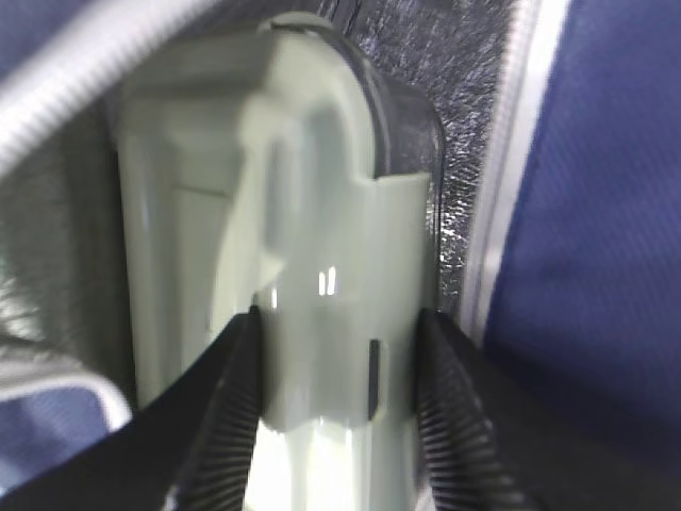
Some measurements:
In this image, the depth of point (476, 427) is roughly 3 in.
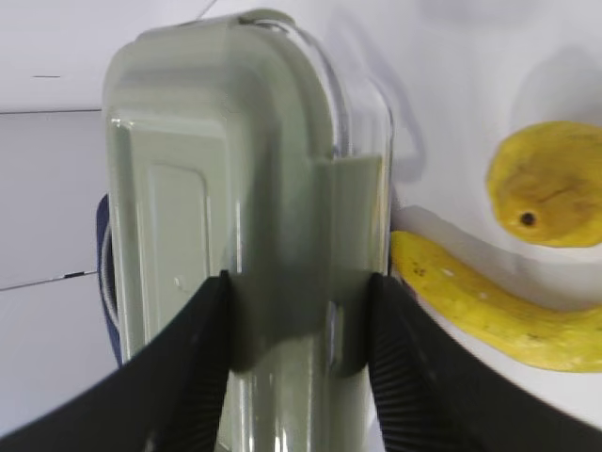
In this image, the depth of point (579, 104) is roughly 10 in.
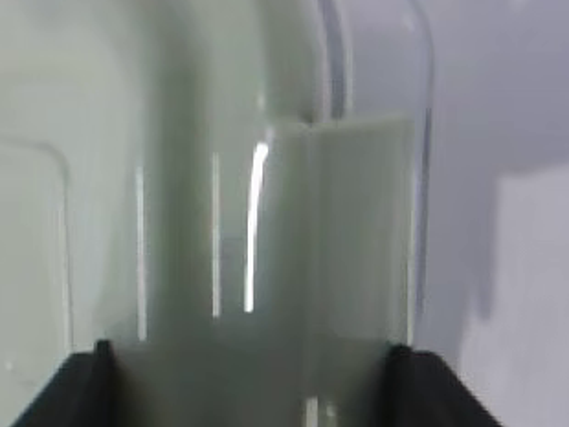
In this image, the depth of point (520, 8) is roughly 6 in.
